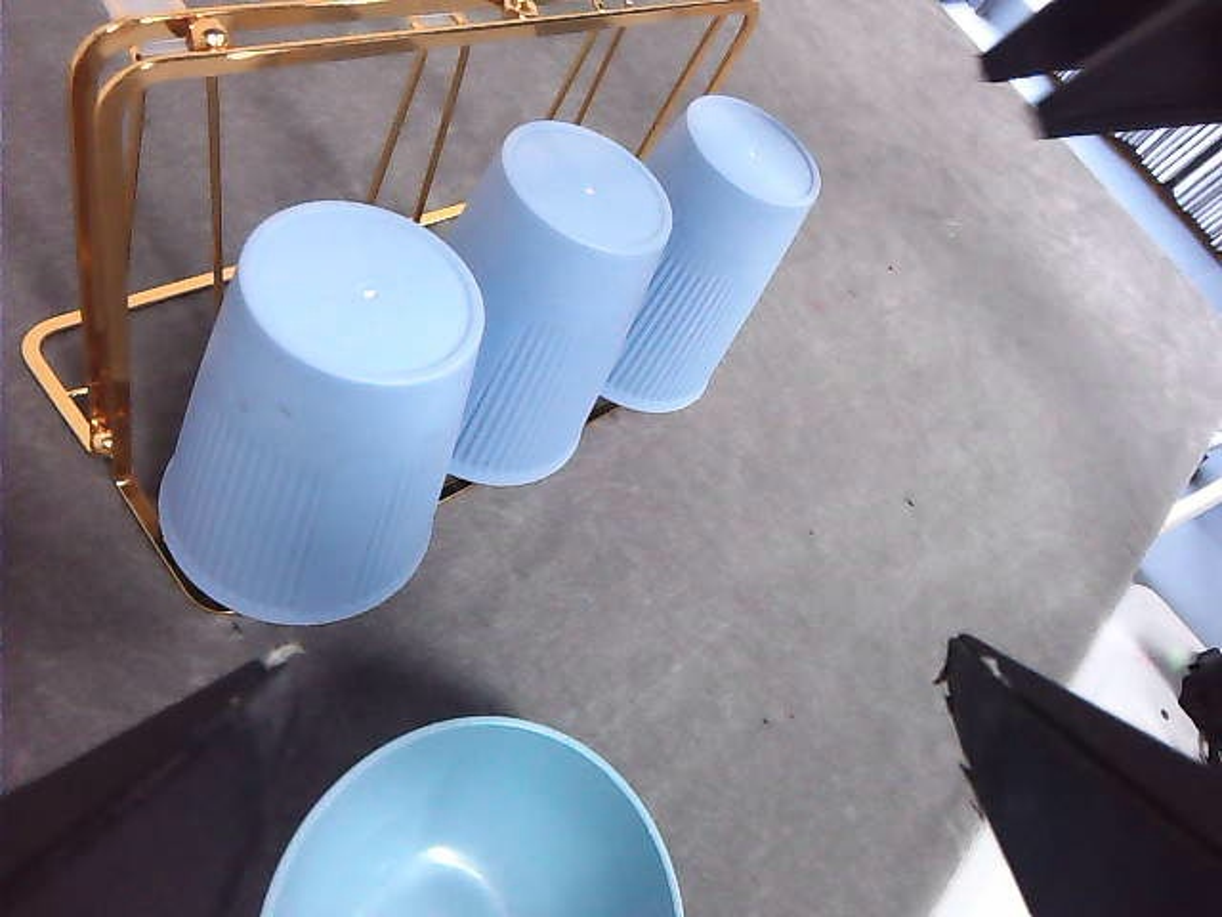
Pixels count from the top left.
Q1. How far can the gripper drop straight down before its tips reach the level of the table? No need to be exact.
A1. I'd estimate 206 millimetres.

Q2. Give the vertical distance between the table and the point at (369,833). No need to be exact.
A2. Its height is 28 millimetres.

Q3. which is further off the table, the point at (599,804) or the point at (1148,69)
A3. The point at (1148,69) is higher.

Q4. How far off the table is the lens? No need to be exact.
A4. The camera is at 315 millimetres.

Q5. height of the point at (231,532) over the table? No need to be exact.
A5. Its height is 78 millimetres.

